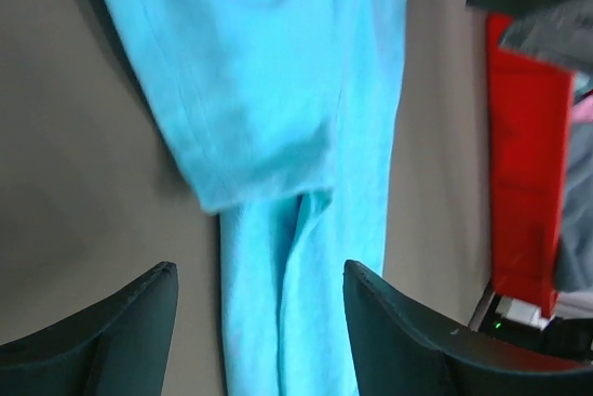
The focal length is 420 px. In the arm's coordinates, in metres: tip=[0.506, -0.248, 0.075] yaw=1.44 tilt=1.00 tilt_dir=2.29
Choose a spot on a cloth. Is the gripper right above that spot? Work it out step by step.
Cloth: at (268, 60)
Spot straight below the gripper: (176, 246)
Error right in the picture ≈ 0.040 m
Error up in the picture ≈ 0.080 m
Picture right, in the arm's axes = (cos(yaw), sin(yaw)) = (cos(1.44), sin(1.44)) = (0.130, 0.991)
Picture up, in the arm's axes = (-sin(yaw), cos(yaw)) = (-0.991, 0.130)
Move = error right · picture right + error up · picture up = 0.040 · (0.130, 0.991) + 0.080 · (-0.991, 0.130) = (-0.074, 0.050) m
New position = tip + move = (0.506, -0.248) + (-0.074, 0.050) = (0.432, -0.198) m
Length of the move = √((-0.074)² + 0.050²) = 0.089 m
Lined up (within 0.02 m)? 0.089 ≥ 0.02, so no
